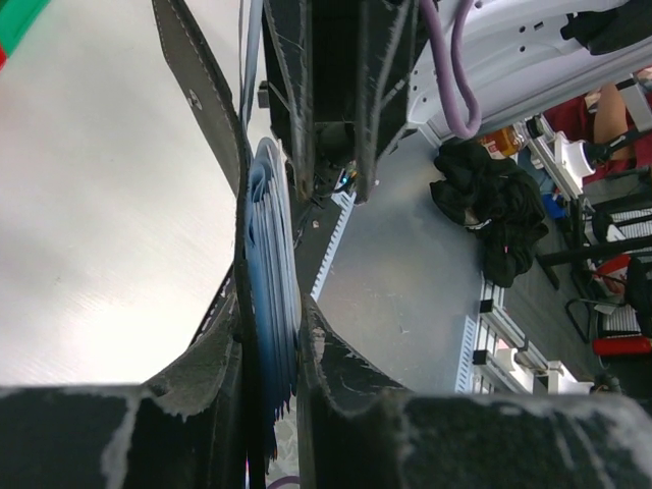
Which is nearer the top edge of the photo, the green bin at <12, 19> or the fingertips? The green bin at <12, 19>.
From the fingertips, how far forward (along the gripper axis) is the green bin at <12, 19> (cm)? Approx. 31.7 centimetres.
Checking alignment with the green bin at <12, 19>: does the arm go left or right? Left.
